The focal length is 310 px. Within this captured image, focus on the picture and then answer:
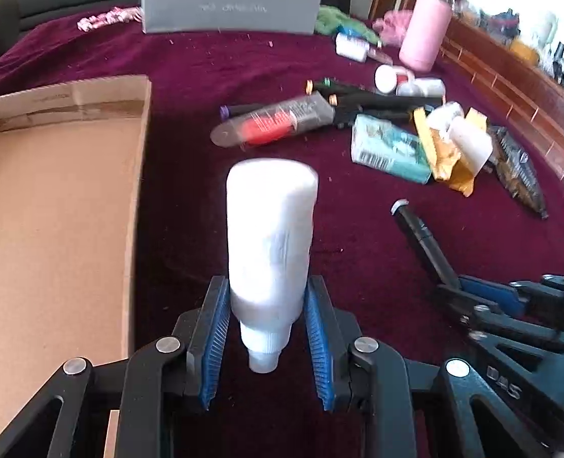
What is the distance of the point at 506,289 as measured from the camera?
14.6cm

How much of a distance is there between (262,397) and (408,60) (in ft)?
1.790

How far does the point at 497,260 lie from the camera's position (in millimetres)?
215

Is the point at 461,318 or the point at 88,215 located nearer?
the point at 461,318

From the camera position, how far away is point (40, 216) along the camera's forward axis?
6.30 inches

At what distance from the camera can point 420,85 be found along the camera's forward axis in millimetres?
339

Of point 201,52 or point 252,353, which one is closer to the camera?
point 252,353

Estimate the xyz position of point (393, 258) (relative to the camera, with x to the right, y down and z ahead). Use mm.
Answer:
(75, 20, 198)

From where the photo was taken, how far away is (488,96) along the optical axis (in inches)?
33.43

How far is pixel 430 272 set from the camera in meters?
0.189

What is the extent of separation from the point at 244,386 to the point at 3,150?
10.74 inches

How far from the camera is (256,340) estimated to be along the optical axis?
114 millimetres

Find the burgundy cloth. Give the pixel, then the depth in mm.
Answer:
(243, 68), 332 mm

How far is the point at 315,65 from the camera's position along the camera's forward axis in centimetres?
37.2

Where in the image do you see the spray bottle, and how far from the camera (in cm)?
(271, 251), 9.5 cm

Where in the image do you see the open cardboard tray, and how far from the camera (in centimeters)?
(9, 220), 15.1 centimeters

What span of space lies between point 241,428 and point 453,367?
9.9 centimetres

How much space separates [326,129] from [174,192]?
0.505 ft

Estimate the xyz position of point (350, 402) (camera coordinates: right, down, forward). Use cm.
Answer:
(1.7, 4.3, 6.7)

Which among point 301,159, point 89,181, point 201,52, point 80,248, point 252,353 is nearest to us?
point 252,353
